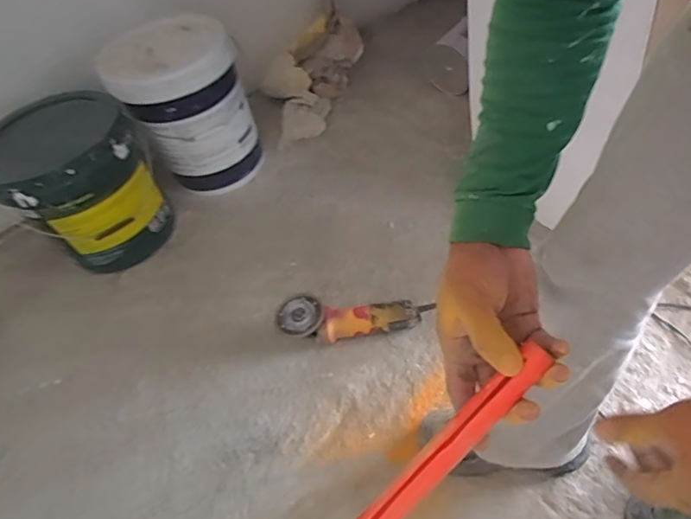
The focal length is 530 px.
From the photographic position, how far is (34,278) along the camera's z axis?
1.398 m

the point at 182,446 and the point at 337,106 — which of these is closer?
the point at 182,446

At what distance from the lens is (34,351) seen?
1.283m

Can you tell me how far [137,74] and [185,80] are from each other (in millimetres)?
125

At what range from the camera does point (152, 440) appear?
1097mm

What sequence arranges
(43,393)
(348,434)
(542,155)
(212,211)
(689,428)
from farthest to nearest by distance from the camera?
(212,211) > (43,393) > (348,434) > (542,155) > (689,428)

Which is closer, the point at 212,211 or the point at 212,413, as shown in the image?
the point at 212,413

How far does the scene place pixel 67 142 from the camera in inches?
51.20

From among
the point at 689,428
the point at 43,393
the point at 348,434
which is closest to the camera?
the point at 689,428

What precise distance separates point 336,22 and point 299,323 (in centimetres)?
99.9

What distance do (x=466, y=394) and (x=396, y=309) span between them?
2.178 ft

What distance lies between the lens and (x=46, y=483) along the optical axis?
3.587 ft

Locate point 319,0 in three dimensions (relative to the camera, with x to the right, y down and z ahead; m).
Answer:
(-0.076, -0.795, 1.586)

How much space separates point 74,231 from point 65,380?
31.1cm

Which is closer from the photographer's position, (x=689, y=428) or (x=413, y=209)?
(x=689, y=428)

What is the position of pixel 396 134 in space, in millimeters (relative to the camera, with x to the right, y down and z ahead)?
(150, -360, 1489)

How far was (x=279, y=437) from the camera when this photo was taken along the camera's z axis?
1.047 meters

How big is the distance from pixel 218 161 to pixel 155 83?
0.857ft

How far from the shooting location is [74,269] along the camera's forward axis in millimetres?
1411

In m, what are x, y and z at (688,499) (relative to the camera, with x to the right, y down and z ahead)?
(0.237, 0.164, 0.352)

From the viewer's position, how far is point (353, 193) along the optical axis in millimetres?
1404

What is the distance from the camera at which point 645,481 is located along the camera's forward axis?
1.299 ft

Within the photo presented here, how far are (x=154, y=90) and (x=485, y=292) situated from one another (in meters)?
1.049
